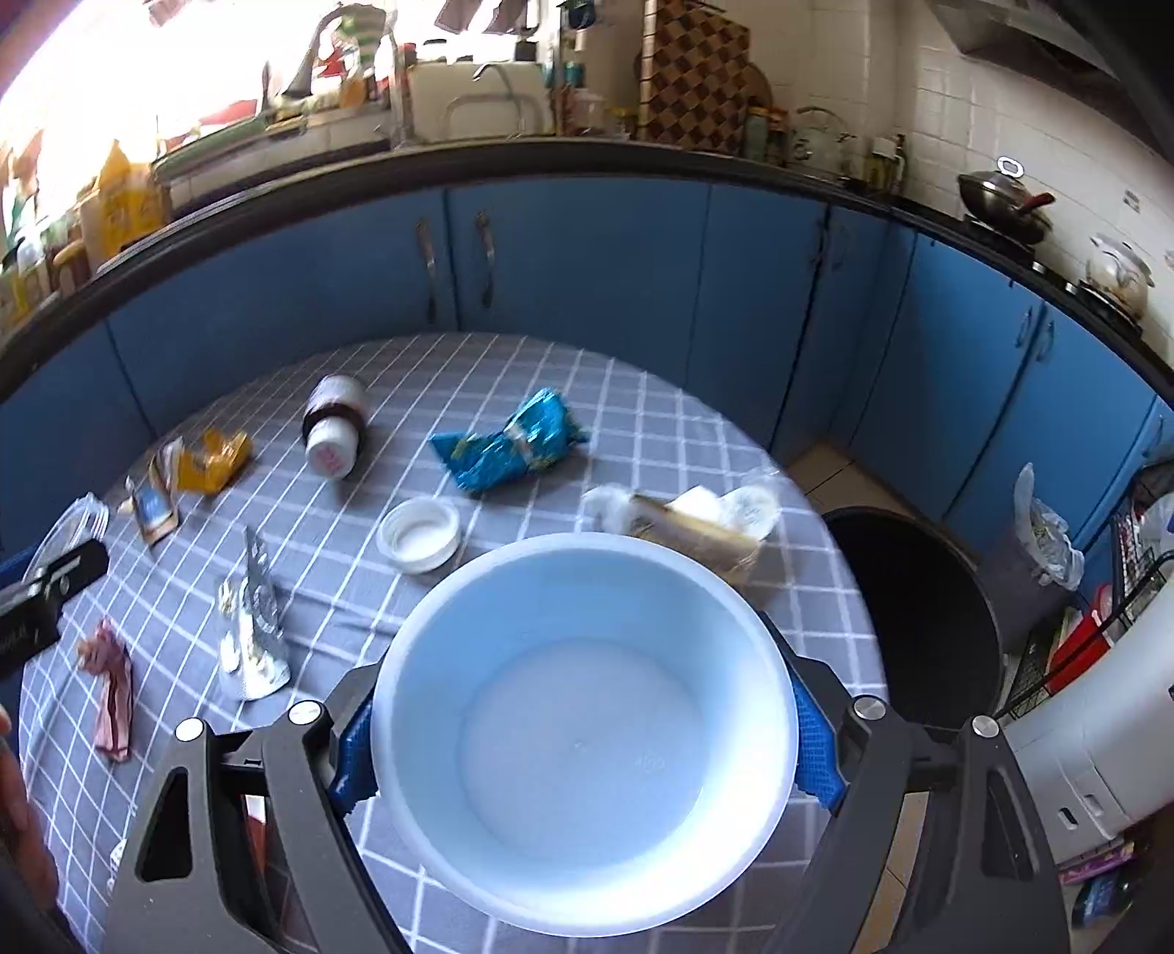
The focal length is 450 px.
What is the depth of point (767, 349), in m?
0.823
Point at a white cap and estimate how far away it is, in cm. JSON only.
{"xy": [332, 445], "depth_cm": 22.4}
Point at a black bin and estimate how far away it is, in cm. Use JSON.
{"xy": [931, 614], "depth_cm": 32.8}
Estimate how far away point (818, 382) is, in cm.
102.9
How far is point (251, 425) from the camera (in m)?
0.295
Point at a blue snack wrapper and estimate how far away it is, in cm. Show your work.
Position in the image: (540, 435)
Opposite edges: (448, 469), (572, 417)
Size in the image = sqrt((572 - 448)**2 + (469 - 417)**2) = 134 px
Actual size ~ 7.5 cm
Depth = focal length * actual size / size in the image = 450 * 7.5 / 134 = 25.2 cm
